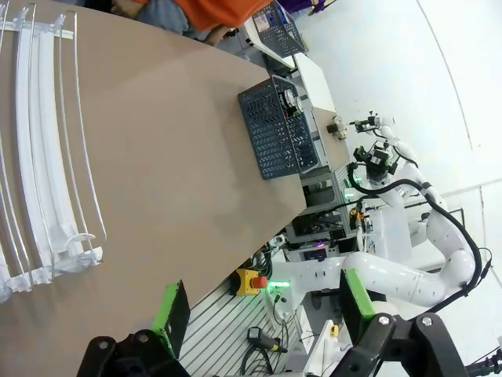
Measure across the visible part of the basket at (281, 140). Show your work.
Physical size ≈ 28.5 cm
Opposite edges: (263, 81), (291, 174)
Size in the image = √((291 - 263)² + (174 - 81)²) = 97 px
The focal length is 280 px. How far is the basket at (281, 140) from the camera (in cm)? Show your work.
Depth = focal length · physical size / size in the image = 280 · 28.5 / 97 = 82.3 cm
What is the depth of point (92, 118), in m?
0.383
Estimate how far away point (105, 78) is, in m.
0.413
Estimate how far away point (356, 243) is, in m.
2.801
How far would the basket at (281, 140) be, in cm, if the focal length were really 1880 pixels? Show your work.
Depth = focal length · physical size / size in the image = 1880 · 28.5 / 97 = 552.4 cm
